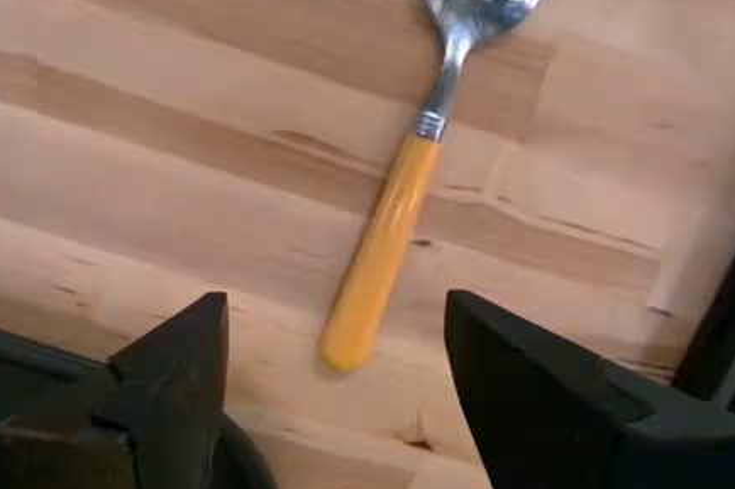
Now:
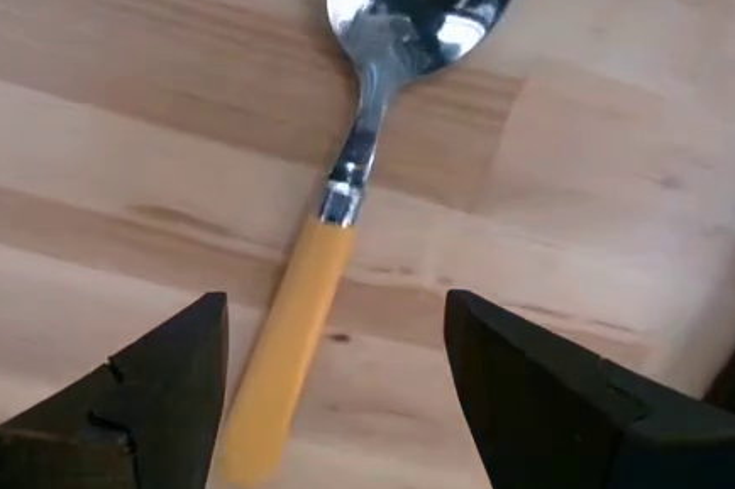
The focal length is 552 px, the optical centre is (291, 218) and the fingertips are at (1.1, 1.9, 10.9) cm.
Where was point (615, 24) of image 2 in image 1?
[618, 11]
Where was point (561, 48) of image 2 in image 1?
[581, 25]
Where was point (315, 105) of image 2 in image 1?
[413, 60]
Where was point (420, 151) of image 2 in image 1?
[484, 96]
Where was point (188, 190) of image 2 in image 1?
[319, 120]
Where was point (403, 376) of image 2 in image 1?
[470, 279]
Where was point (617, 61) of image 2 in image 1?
[621, 37]
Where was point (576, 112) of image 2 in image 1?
[594, 72]
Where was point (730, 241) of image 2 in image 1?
[715, 175]
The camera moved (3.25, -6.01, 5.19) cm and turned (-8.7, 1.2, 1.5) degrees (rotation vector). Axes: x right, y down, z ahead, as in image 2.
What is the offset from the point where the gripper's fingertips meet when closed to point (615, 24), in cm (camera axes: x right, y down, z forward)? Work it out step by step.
Same point in image 1: (618, 11)
Lens distortion: small
Without the rotation = (618, 11) rotated by (8.7, -1.2, -1.5) degrees = (619, -97)
Shift in y = -97 - 24 = -121 px
Pixels from centre = -97 - 218 = -315 px
Depth = (focal length × move down - pixels from centre × move ahead) / shift = (552 × (-6.01) - (-315) × 5.19) / (-121) = (-3317.52 - (-1634.85)) / (-121) = -1682.67 / (-121) = 13.9 cm
Right of the camera = (x - centre x) × depth / focal length = (615 - 291) × 13.9 / 552 = 8.2 cm
Down from the camera = (y - centre y) × depth / focal length = (24 - 218) × 13.9 / 552 = -4.9 cm
Offset = (right, down, depth) - fingertips = (8.2, -4.9, 13.9) - (1.1, 1.9, 10.9) = (7.1, -6.8, 3.0) cm
Would the fingertips close on that exact spot? no
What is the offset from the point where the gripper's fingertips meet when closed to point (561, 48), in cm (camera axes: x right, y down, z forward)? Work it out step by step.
Same point in image 1: (581, 25)
Lens distortion: small
Without the rotation = (581, 25) rotated by (8.7, -1.2, -1.5) degrees = (579, -80)
Shift in y = -80 - 48 = -128 px
Pixels from centre = -80 - 218 = -298 px
Depth = (focal length × move down - pixels from centre × move ahead) / shift = (552 × (-6.01) - (-298) × 5.19) / (-128) = (-3317.52 - (-1546.62)) / (-128) = -1770.9 / (-128) = 13.8 cm
Right of the camera = (x - centre x) × depth / focal length = (561 - 291) × 13.8 / 552 = 6.8 cm
Down from the camera = (y - centre y) × depth / focal length = (48 - 218) × 13.8 / 552 = -4.2 cm
Offset = (right, down, depth) - fingertips = (6.8, -4.2, 13.8) - (1.1, 1.9, 10.9) = (5.7, -6.1, 2.9) cm
Would the fingertips close on that exact spot? no
